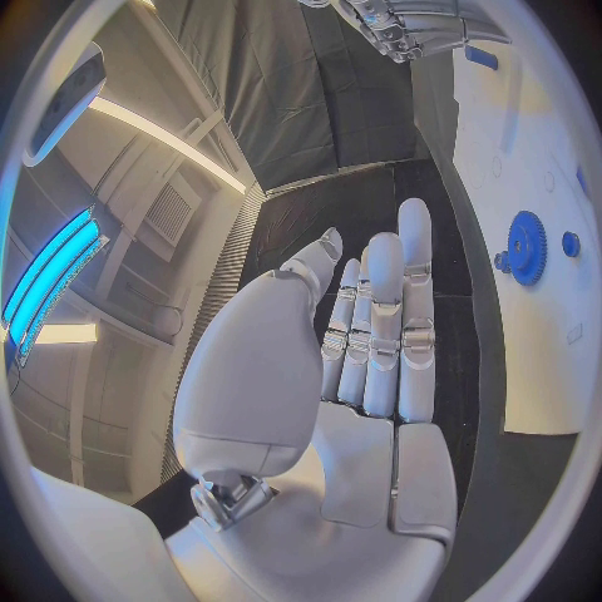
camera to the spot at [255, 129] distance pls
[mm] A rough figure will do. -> 943 millimetres
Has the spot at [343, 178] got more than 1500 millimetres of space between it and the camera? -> No
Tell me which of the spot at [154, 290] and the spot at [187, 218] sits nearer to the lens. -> The spot at [154, 290]
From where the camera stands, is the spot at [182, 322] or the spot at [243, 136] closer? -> The spot at [243, 136]
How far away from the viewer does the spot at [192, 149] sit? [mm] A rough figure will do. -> 1109 millimetres
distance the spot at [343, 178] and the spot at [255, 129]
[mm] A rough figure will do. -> 689 millimetres
